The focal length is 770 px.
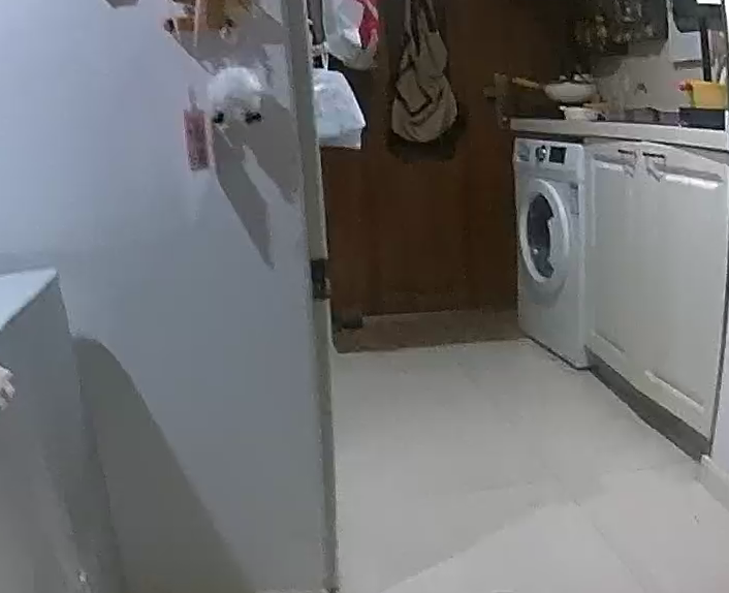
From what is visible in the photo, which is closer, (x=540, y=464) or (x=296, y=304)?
(x=296, y=304)

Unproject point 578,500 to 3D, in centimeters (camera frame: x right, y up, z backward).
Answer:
(56.6, -50.5, -189.0)

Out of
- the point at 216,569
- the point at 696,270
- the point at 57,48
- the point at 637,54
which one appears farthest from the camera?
the point at 637,54

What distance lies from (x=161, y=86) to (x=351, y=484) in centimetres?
123.1

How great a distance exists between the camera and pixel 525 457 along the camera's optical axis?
2.160 metres

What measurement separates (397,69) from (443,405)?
5.091 ft

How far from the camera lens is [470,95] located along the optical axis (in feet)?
11.109

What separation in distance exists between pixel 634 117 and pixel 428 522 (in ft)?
5.772

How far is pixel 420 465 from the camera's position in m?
2.138

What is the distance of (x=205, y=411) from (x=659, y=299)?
4.854 ft

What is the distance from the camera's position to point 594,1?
3.178 metres

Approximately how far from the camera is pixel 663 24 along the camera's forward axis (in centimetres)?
274.6

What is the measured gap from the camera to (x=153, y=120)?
3.922ft

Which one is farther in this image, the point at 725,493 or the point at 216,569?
the point at 725,493

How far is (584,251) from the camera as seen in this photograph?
2.690 meters

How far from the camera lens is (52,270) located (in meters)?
1.164

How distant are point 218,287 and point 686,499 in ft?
4.460

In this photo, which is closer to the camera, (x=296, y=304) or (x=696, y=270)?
(x=296, y=304)

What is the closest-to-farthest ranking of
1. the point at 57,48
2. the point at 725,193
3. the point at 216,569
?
the point at 57,48
the point at 216,569
the point at 725,193

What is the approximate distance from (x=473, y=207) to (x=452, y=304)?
1.510ft

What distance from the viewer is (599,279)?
260.4 cm

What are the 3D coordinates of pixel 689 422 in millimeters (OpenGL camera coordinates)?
(939, -324, -2049)

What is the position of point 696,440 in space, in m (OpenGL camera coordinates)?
(0.970, -0.377, -2.052)
